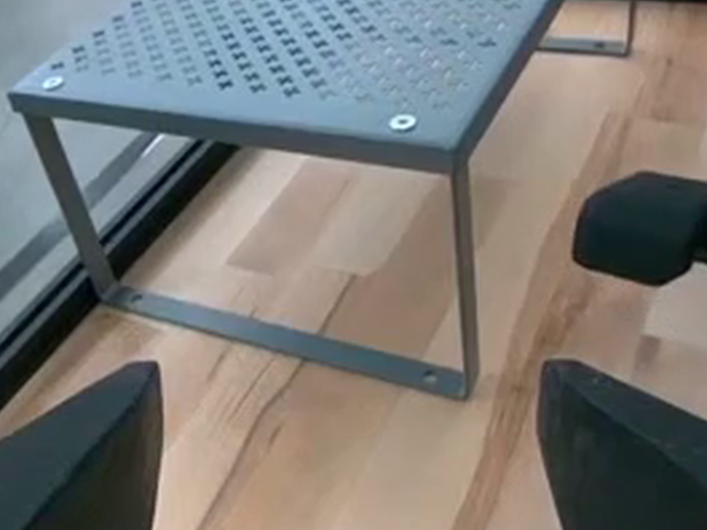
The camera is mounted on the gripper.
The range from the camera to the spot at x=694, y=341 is 0.396 meters.
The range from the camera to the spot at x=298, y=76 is 0.351 meters.
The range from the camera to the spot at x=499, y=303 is 0.430 meters.
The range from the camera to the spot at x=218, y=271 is 0.477 meters.
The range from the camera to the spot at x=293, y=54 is 0.366 meters.
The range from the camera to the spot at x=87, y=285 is 0.462 meters.
